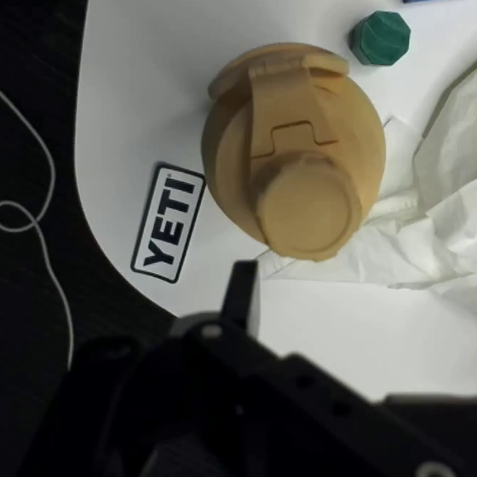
gripper opening for the green block: 4.6 centimeters.
sensor-to-green block distance: 40.6 centimeters.
